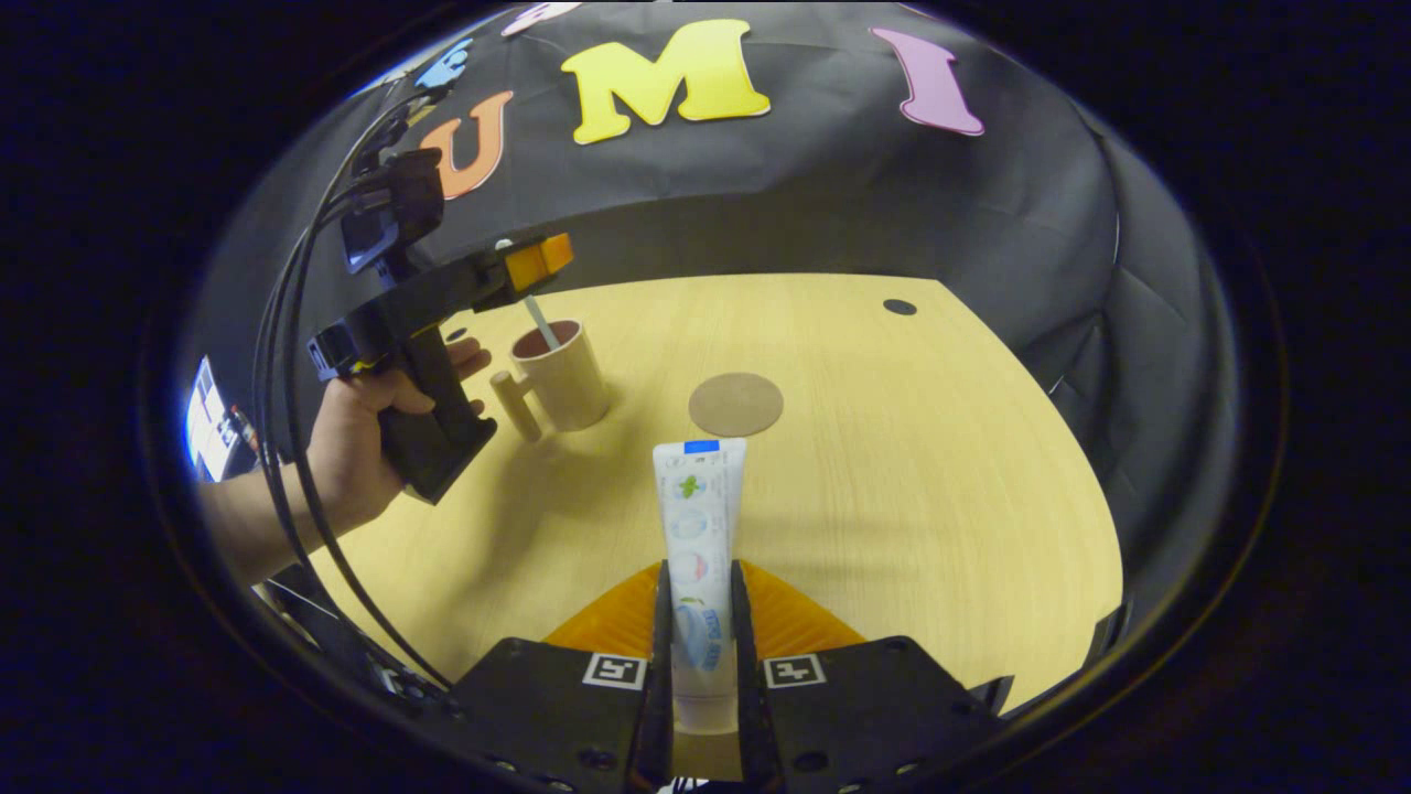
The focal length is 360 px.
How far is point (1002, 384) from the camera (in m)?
0.315
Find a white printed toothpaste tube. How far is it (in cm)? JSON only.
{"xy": [698, 464], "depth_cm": 14.0}
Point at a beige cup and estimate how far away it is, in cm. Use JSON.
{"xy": [560, 378], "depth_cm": 30.1}
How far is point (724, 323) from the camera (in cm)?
47.1
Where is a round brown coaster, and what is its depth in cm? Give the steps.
Location: (736, 400)
Endpoints: (689, 405), (782, 405)
Span in the image = 782 - 689 = 93 px
Actual span ≈ 9.0 cm
Depth = focal length × actual span / span in the image = 360 × 9.0 / 93 = 34.8 cm
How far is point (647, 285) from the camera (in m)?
0.624
